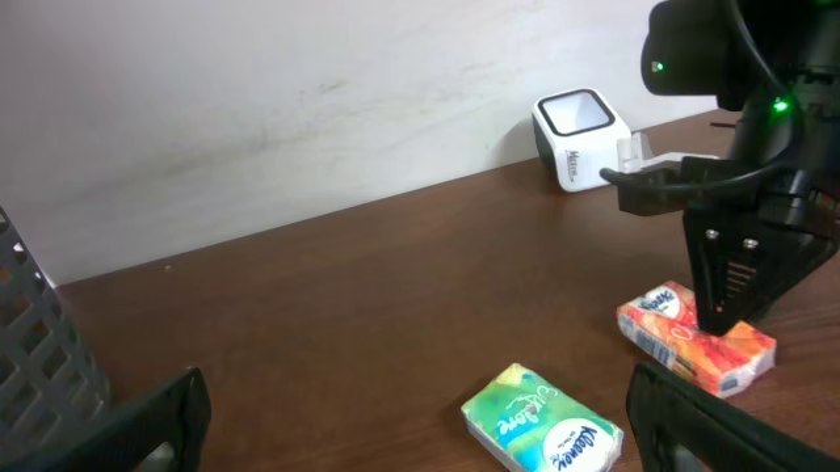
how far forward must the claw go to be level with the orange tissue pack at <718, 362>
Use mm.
approx. 119 mm

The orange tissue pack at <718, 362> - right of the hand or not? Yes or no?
yes

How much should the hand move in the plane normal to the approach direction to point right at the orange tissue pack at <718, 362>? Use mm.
175 mm right / 103 mm down

